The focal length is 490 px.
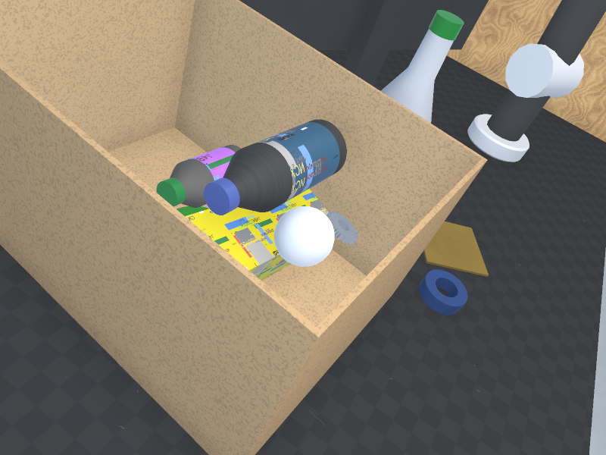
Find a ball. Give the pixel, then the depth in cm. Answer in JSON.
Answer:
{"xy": [304, 236], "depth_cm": 43.2}

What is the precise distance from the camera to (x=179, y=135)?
28.11 inches

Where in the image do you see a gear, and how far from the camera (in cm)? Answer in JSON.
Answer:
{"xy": [342, 227], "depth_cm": 56.9}

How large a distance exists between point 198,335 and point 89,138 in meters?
0.15

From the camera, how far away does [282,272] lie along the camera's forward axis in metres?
0.59

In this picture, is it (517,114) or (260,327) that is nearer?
(260,327)

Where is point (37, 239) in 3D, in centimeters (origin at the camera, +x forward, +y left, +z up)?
(43.8, 23.7, -1.0)

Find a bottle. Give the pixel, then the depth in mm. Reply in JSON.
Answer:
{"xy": [195, 177], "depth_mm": 535}

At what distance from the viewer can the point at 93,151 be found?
0.32 meters

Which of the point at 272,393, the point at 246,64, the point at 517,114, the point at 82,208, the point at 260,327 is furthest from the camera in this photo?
the point at 517,114

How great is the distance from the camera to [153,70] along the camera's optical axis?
0.62 meters

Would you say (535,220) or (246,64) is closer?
(246,64)

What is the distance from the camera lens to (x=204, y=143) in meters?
0.70

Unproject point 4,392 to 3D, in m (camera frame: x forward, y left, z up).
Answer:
(0.405, 0.247, -0.136)

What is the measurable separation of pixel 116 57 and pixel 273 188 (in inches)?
10.68

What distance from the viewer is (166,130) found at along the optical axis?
71.2 centimetres

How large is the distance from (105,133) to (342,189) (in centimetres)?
30.6

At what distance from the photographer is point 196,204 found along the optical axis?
1.809 ft

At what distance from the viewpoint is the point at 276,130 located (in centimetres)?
61.3

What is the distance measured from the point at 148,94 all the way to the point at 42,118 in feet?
1.02
